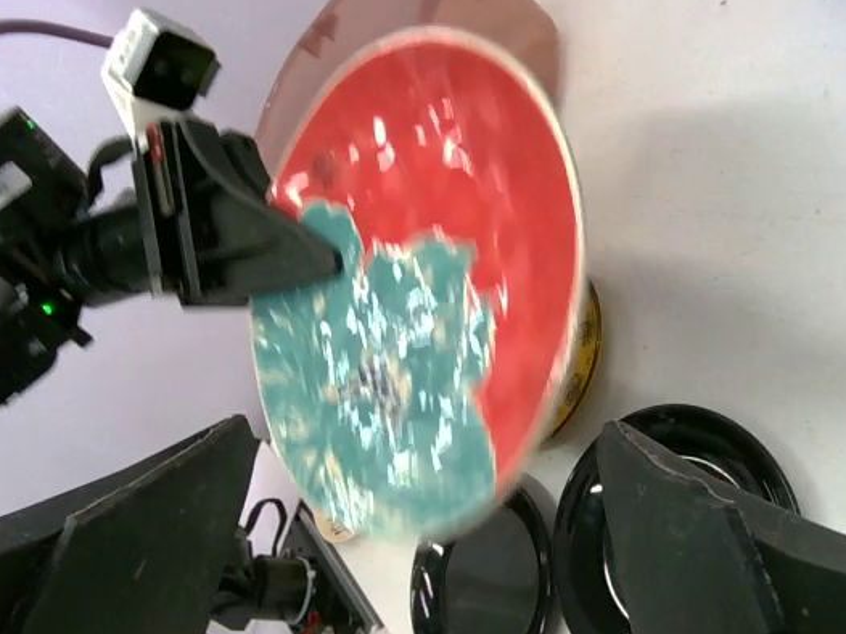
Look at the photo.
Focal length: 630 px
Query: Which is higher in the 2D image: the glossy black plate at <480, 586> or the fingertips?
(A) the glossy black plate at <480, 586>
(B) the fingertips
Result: B
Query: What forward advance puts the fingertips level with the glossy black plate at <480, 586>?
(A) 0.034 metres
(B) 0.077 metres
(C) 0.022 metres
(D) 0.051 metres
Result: B
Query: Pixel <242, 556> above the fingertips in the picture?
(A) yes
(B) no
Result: B
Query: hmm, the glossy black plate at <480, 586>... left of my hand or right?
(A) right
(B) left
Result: A
